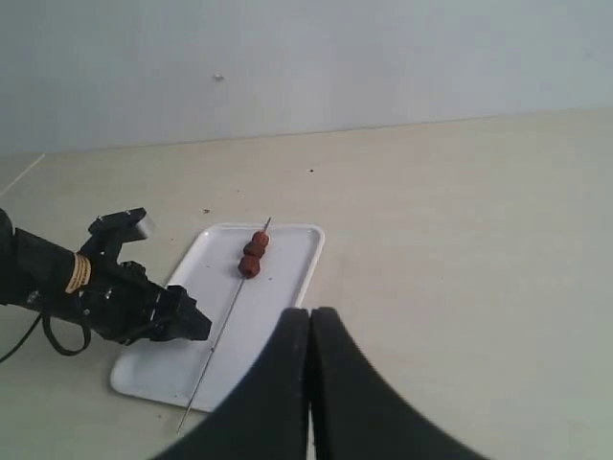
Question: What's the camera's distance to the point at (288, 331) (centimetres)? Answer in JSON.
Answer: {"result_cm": 10.1}

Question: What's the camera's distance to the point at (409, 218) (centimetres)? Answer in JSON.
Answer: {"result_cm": 59.9}

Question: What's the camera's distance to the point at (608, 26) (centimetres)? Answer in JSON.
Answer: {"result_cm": 59.9}

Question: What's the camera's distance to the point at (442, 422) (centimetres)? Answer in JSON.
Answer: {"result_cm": 40.3}

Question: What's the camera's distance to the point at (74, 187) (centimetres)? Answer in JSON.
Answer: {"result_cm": 89.6}

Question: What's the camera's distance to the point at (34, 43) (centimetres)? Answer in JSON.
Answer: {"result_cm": 87.3}

